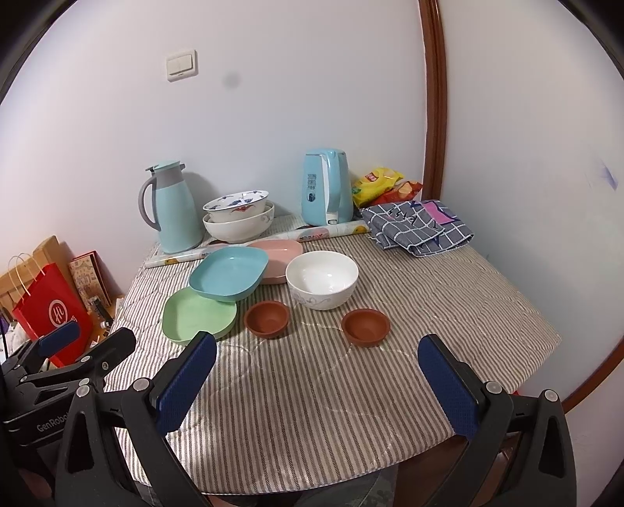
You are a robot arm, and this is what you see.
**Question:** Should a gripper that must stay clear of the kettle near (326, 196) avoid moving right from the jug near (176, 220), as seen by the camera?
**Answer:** Yes

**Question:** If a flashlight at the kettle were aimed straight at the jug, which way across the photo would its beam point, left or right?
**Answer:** Left

